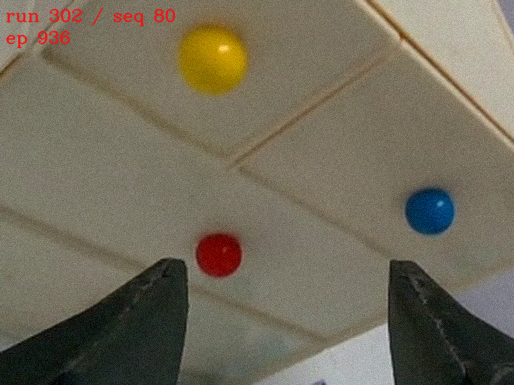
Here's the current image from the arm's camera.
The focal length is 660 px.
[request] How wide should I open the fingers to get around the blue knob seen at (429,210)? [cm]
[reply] 1.9 centimetres
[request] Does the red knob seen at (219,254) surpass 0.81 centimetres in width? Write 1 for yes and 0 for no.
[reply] 1
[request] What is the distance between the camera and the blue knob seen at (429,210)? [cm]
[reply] 25.3 centimetres
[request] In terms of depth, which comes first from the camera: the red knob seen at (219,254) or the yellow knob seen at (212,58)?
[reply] the yellow knob
